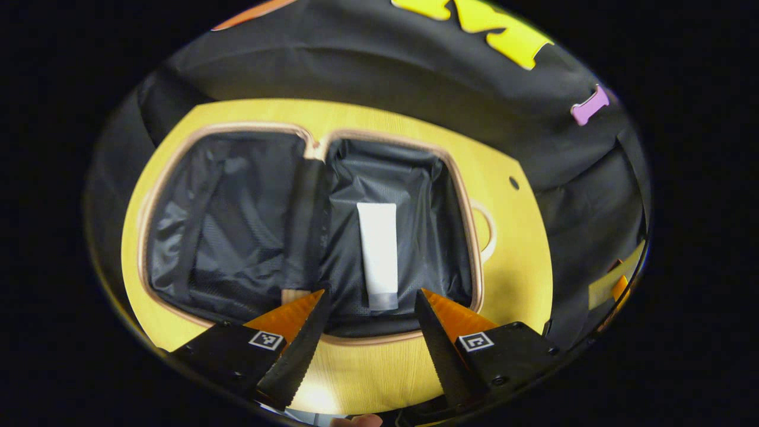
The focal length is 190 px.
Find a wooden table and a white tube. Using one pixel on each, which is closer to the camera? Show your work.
Wooden table: pixel (510, 261), depth ≈ 35.2 cm
White tube: pixel (378, 252), depth ≈ 24.9 cm
Compare the depths: 24.9 < 35.2
Closer to the camera: white tube
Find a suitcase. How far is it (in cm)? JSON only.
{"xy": [237, 225], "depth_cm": 16.8}
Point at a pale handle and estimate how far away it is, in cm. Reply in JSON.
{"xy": [487, 231], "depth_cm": 35.4}
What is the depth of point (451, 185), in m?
0.278
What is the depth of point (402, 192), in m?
0.303
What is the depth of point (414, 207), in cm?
29.9
